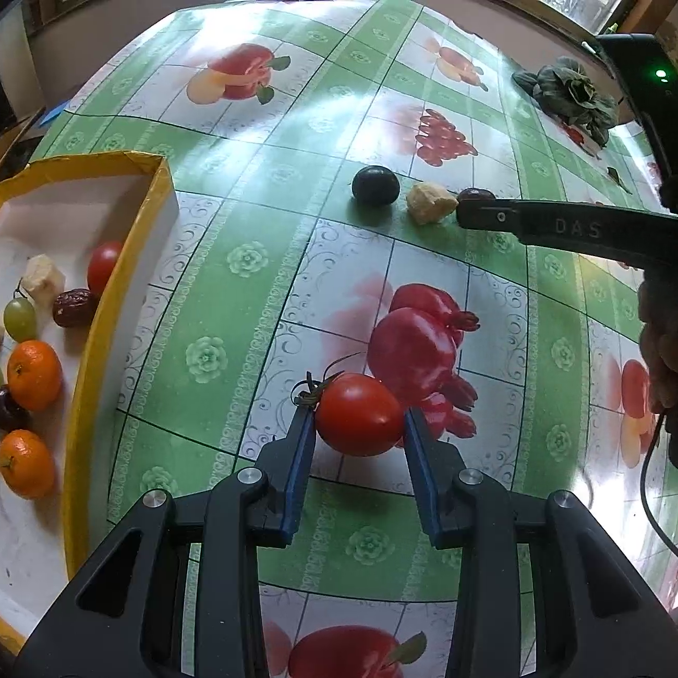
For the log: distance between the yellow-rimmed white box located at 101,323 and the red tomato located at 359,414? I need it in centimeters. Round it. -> 11 centimeters.
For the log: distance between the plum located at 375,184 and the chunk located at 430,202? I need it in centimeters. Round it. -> 3 centimeters.
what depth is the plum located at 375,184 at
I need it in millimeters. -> 174 millimeters.
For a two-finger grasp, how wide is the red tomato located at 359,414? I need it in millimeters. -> 32 millimeters.
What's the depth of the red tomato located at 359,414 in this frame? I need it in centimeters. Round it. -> 11 centimeters.
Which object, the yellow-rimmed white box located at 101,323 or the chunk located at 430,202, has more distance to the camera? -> The chunk.
